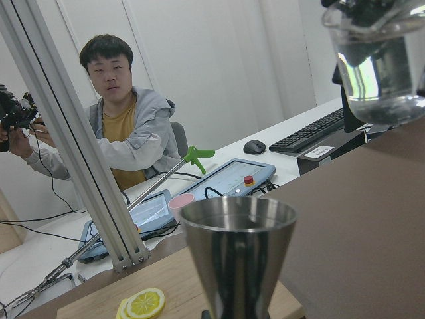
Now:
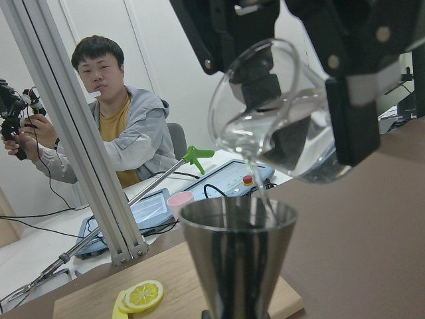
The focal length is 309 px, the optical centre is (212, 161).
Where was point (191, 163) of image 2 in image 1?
[192, 163]
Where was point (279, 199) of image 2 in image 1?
[280, 199]
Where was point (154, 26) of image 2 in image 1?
[152, 24]
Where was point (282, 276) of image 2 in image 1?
[283, 282]
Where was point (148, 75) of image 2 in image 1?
[148, 73]
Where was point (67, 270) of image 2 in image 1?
[70, 275]
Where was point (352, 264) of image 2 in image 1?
[354, 270]
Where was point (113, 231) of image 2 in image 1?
[113, 237]
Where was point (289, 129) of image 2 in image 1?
moved
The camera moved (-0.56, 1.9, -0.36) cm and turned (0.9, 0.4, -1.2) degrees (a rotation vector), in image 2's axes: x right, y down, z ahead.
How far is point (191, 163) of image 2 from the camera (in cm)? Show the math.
Same point in image 1: (192, 163)
Lens distortion: small
With the camera's turn undone = (192, 163) rotated by (-0.9, -0.4, 1.2) degrees = (190, 167)
Parallax in y = 167 - 163 = 4 px, too small to triangulate
Depth ≈ 116.1 cm
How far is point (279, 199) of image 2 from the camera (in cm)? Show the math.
Same point in image 1: (280, 199)
Lens distortion: small
With the camera's turn undone = (280, 199) rotated by (-0.9, -0.4, 1.2) degrees = (277, 205)
Parallax in y = 205 - 199 = 6 px, too small to triangulate
Depth ≈ 66.6 cm
